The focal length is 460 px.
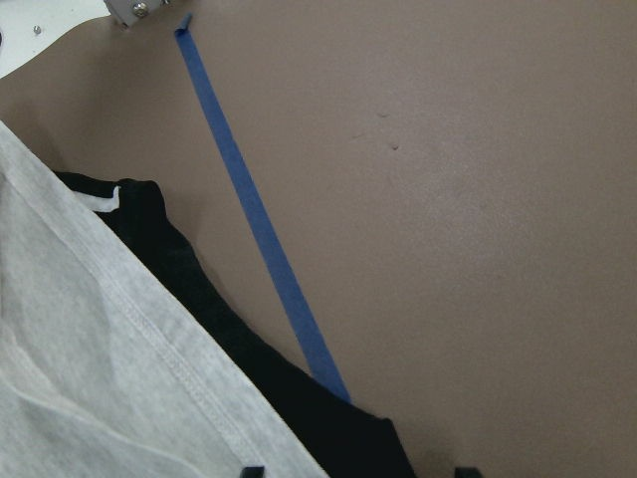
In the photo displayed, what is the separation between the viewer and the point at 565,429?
156 mm

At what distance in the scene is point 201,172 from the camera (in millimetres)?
248

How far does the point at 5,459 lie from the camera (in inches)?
7.55

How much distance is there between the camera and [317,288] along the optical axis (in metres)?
0.202

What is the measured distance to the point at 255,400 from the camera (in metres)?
0.178

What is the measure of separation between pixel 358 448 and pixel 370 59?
0.641 feet

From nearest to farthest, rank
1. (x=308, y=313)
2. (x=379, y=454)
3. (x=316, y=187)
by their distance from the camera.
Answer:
(x=379, y=454), (x=308, y=313), (x=316, y=187)

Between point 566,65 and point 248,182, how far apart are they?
0.165 metres

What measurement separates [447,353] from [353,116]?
0.420 feet

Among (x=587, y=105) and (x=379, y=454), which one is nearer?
(x=379, y=454)

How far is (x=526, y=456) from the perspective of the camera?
0.156m

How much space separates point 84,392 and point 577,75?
0.266m

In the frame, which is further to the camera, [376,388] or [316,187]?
[316,187]

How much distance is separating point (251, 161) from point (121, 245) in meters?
0.077

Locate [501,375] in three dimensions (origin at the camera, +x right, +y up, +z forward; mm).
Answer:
(66, -51, 169)

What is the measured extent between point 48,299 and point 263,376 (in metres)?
0.121

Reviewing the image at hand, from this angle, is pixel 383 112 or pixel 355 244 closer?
pixel 355 244

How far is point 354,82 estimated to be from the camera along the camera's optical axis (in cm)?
24.9

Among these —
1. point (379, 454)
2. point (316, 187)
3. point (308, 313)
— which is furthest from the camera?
point (316, 187)

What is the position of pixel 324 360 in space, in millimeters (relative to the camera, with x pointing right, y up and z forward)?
(2, -50, 188)

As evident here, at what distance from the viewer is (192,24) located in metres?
0.307

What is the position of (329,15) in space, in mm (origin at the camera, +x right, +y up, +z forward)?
(6, 134, 277)

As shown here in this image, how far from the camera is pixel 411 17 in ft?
0.851
